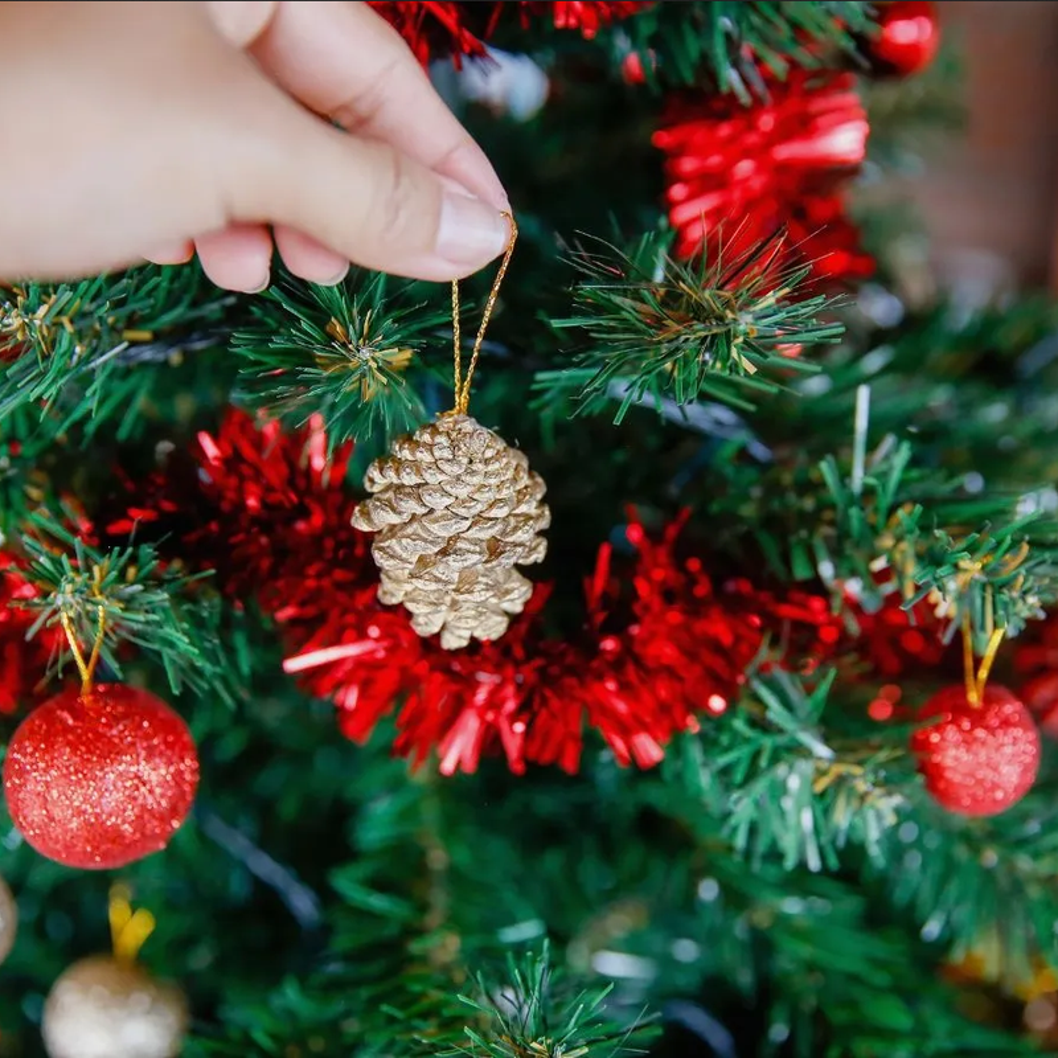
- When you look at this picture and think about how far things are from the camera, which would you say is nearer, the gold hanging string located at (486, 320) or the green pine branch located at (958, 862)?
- The gold hanging string sits closer.
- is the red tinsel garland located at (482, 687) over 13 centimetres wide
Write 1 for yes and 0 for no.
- 0
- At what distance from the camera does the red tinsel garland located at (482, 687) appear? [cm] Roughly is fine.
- 27 centimetres, roughly.
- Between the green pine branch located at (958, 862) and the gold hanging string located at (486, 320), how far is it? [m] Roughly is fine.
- That's roughly 0.17 metres.
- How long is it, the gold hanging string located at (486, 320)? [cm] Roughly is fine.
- Around 4 centimetres long.
